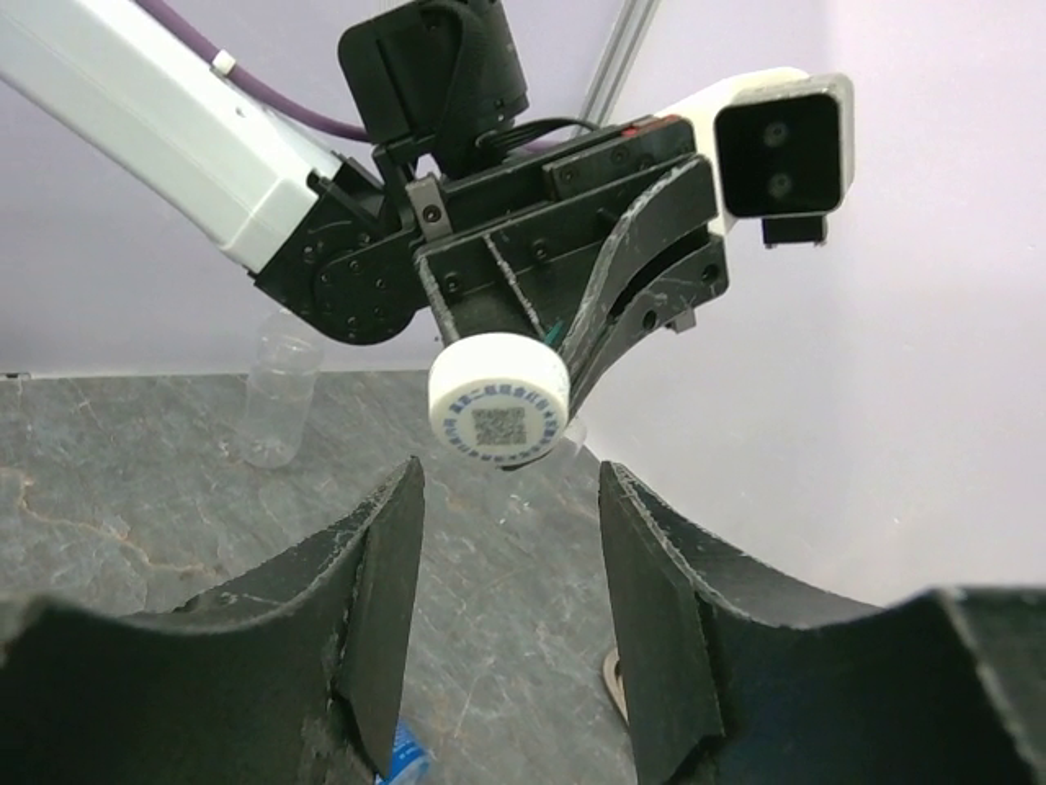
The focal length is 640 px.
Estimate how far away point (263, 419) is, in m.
0.628
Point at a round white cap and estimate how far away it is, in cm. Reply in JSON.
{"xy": [499, 385], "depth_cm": 13.0}
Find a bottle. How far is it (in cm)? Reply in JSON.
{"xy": [285, 372], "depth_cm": 60.3}
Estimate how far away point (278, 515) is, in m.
0.607
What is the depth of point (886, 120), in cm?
64.0
